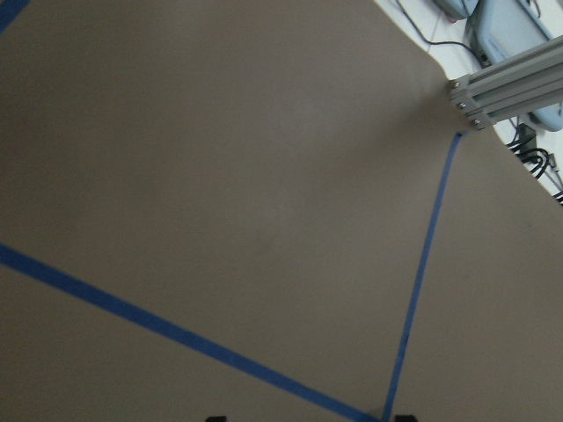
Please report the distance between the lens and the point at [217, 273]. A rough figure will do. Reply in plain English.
The depth is 9 inches.
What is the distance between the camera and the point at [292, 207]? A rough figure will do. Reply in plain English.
I'd estimate 10 inches.
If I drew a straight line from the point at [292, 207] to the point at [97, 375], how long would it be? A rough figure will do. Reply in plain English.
Just about 6 inches.
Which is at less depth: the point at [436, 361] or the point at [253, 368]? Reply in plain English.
The nearer one is the point at [253, 368].
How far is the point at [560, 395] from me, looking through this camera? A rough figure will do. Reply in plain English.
15 inches.
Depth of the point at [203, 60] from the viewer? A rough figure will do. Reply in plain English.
9 inches from the camera.
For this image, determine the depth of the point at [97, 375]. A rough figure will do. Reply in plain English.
It's about 8 inches away.
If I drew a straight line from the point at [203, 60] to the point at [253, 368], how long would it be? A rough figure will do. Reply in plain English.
They're about 7 inches apart.
